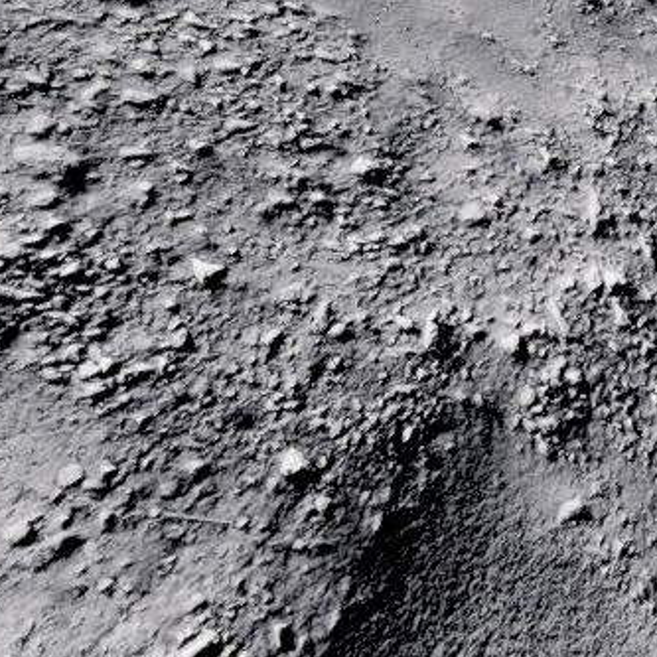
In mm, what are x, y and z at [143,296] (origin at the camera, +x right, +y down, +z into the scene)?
(-389, -62, 1500)

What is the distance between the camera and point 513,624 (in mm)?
1300

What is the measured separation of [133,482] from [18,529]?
0.19 m

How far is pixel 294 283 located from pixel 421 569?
0.76 m

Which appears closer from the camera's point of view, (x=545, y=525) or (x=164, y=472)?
(x=164, y=472)

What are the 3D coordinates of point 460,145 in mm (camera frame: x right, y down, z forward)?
(457, -611, 2123)

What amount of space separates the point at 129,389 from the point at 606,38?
2.72 metres

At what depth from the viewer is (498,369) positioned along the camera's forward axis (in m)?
1.66

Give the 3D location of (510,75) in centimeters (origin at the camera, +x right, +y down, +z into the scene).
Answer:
(72, -98, 244)

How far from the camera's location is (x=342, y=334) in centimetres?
159

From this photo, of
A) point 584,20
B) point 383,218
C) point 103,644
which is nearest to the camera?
point 103,644

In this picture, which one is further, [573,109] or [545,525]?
[573,109]

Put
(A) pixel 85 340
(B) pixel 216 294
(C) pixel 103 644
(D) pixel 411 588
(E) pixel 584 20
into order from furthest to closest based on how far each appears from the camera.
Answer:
(E) pixel 584 20 > (B) pixel 216 294 > (A) pixel 85 340 > (D) pixel 411 588 > (C) pixel 103 644

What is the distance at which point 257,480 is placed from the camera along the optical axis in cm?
134

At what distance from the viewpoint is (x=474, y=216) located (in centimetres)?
196

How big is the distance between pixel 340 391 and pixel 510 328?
57 cm

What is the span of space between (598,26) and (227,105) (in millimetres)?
2026

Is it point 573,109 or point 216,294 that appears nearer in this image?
point 216,294

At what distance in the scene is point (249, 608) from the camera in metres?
1.20

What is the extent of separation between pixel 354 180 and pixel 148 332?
0.77m

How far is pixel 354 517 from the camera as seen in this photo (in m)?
1.34

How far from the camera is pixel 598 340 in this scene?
183 cm

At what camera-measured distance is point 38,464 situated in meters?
1.26
